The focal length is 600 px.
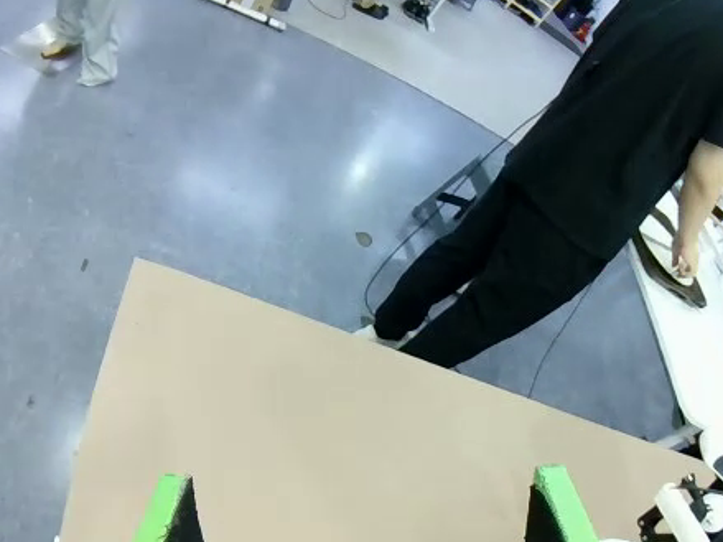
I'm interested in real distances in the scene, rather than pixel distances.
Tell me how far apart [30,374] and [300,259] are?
0.958 m

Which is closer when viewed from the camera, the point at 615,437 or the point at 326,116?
the point at 615,437

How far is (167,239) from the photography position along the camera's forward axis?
1699 mm

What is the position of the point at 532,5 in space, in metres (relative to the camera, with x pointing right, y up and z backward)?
(1.891, 2.973, -6.038)

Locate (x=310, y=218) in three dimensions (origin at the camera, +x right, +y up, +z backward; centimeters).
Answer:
(-18.0, 18.7, -210.3)

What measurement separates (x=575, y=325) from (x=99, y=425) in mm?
2694

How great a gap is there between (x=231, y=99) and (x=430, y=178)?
3.232 feet

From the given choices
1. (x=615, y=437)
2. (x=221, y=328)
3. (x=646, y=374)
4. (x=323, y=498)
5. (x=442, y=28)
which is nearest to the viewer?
(x=323, y=498)

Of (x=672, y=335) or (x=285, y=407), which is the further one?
(x=672, y=335)

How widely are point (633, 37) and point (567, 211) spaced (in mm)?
355

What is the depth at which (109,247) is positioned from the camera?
1568 millimetres

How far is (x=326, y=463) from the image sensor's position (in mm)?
588

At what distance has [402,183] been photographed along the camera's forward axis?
2593 mm

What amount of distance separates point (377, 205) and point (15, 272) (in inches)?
55.98

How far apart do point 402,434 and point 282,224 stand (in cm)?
142.1

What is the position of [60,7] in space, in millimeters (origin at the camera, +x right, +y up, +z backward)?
(-1096, 992, -1864)

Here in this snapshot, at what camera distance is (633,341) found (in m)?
3.109

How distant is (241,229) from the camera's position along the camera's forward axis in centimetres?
188.5

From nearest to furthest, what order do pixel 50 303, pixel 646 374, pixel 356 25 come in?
1. pixel 50 303
2. pixel 646 374
3. pixel 356 25

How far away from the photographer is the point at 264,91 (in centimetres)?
247.1

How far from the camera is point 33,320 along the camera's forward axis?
1315 mm

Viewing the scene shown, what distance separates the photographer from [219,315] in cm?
63.0

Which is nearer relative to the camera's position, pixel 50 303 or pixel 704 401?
pixel 704 401
